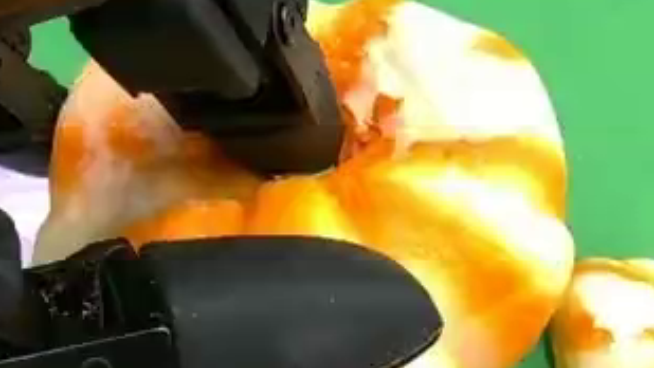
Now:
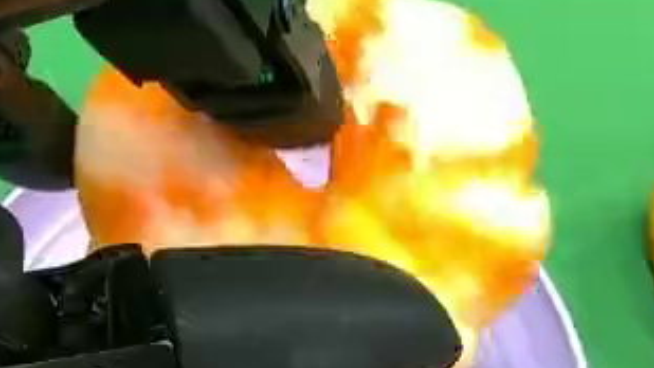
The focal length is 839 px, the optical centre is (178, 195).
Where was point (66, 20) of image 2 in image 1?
hidden
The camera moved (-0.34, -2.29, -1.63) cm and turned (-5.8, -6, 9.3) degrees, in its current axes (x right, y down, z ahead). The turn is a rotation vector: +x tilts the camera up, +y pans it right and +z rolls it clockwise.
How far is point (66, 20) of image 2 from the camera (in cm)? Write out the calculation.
Match in image 1: hidden, so can't triangulate
Depth by eye: about 37.6 cm
